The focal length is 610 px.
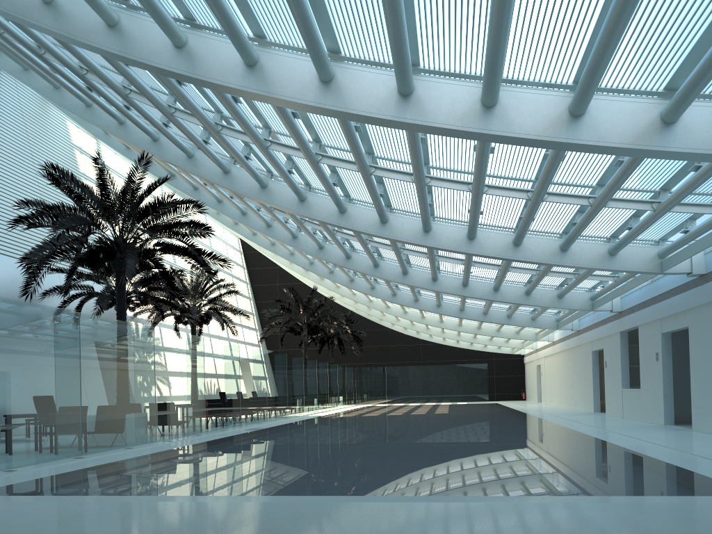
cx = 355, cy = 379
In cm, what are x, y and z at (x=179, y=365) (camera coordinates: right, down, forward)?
(-445, -36, 1523)

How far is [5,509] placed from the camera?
593 centimetres

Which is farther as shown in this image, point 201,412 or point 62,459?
point 201,412

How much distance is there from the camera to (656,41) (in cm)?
573

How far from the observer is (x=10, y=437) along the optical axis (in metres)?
9.35

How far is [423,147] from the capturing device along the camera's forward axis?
371 inches

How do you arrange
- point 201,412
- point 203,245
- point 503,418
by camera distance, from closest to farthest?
1. point 201,412
2. point 503,418
3. point 203,245

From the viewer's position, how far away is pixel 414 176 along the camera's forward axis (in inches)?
384

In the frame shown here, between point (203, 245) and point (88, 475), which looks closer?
point (88, 475)

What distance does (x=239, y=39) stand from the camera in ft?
22.0

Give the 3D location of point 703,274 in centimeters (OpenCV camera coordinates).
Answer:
(697, -212, 1216)

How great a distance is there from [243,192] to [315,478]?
834cm

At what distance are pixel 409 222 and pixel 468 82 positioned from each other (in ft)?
20.2

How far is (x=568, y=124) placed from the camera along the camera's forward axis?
6668 millimetres

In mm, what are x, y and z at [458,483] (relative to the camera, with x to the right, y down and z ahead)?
(1191, 1205, 7037)

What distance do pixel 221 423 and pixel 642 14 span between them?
14.8 meters

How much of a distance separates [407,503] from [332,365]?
2924cm

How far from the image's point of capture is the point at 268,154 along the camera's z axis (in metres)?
10.8

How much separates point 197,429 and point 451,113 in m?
11.6

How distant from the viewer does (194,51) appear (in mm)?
7362

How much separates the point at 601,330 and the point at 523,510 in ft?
55.8

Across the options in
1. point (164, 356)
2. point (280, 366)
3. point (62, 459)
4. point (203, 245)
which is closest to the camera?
point (62, 459)

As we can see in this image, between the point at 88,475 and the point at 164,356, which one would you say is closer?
the point at 88,475
